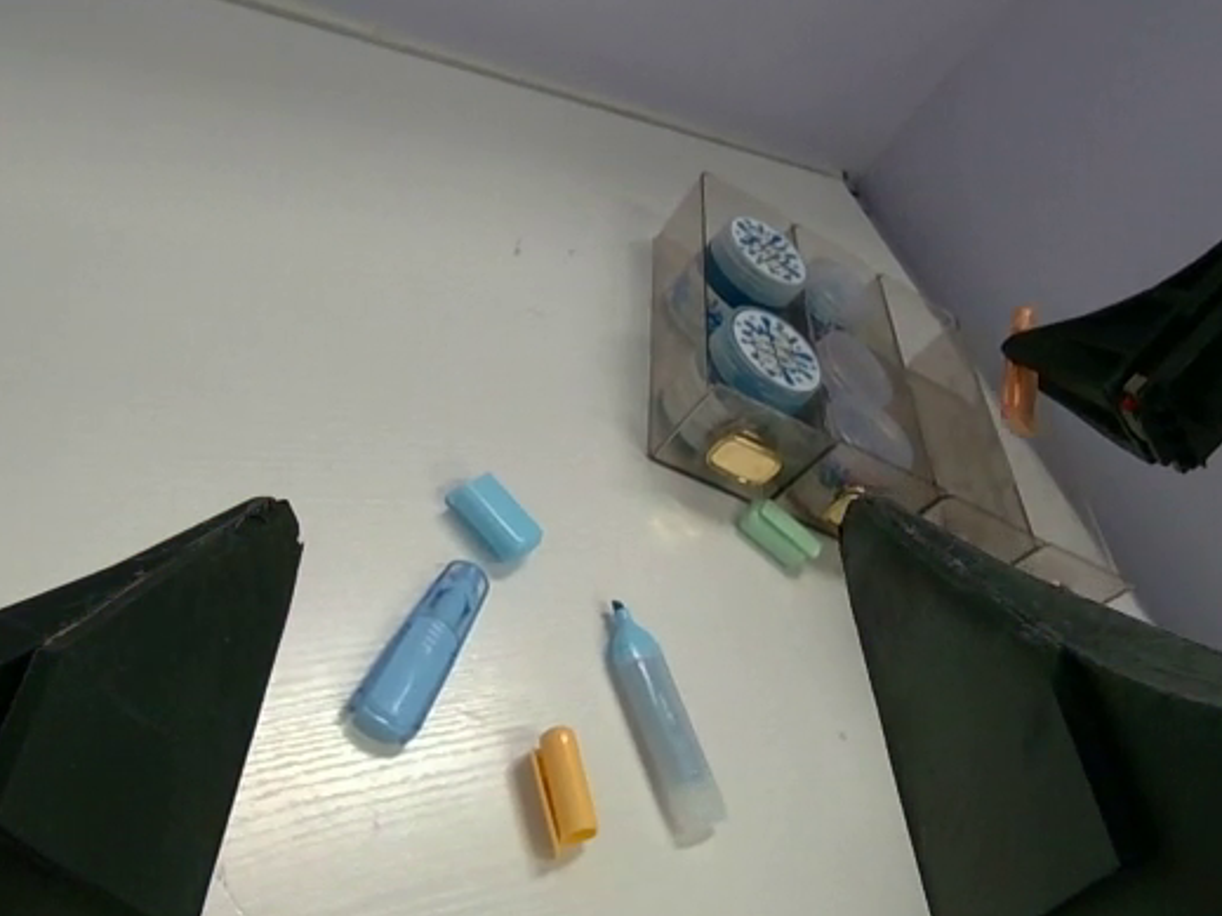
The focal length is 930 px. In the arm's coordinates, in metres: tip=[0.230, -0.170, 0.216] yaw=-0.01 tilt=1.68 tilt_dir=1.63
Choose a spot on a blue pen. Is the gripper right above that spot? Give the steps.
Blue pen: pixel (676, 764)
Going straight down, the gripper lands at: (241, 906)
Error right in the image ~ 0.154 m
Error up in the image ~ 0.078 m
Image right, in the arm's axes = (cos(yaw), sin(yaw)) = (cos(-0.01), sin(-0.01)) = (1.000, -0.010)
Image up, in the arm's axes = (-sin(yaw), cos(yaw)) = (0.010, 1.000)
Move = error right * image right + error up * image up = 0.154 * (1.000, -0.010) + 0.078 * (0.010, 1.000) = (0.155, 0.076) m
Target = tip + move = (0.230, -0.170) + (0.155, 0.076) = (0.385, -0.094) m
Distance to move = sqrt(0.155**2 + 0.076**2) = 0.173 m
Lined up (within 0.02 m)? 0.173 >= 0.02, so no
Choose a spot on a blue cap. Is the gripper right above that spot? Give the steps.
Blue cap: pixel (483, 505)
Going straight down, the gripper lands at: (241, 906)
Error right in the image ~ 0.054 m
Error up in the image ~ 0.169 m
Image right, in the arm's axes = (cos(yaw), sin(yaw)) = (cos(-0.01), sin(-0.01)) = (1.000, -0.010)
Image up, in the arm's axes = (-sin(yaw), cos(yaw)) = (0.010, 1.000)
Move = error right * image right + error up * image up = 0.054 * (1.000, -0.010) + 0.169 * (0.010, 1.000) = (0.056, 0.168) m
Target = tip + move = (0.230, -0.170) + (0.056, 0.168) = (0.286, -0.002) m
Distance to move = sqrt(0.056**2 + 0.168**2) = 0.177 m
Lined up (within 0.02 m)? 0.177 >= 0.02, so no
